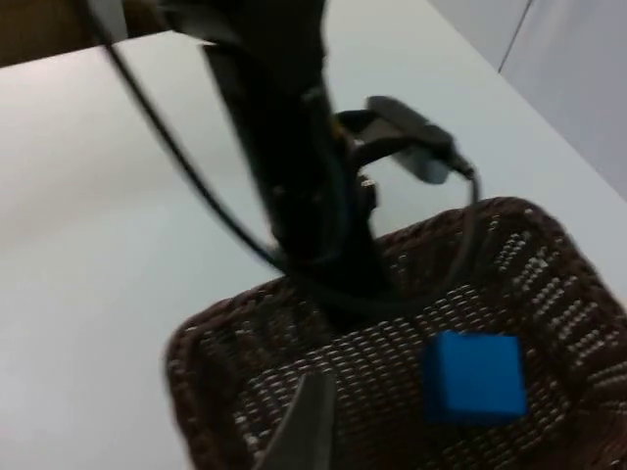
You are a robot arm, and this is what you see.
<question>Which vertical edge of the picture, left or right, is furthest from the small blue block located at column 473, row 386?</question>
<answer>left</answer>
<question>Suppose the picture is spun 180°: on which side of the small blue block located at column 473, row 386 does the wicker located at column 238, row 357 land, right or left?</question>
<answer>right</answer>
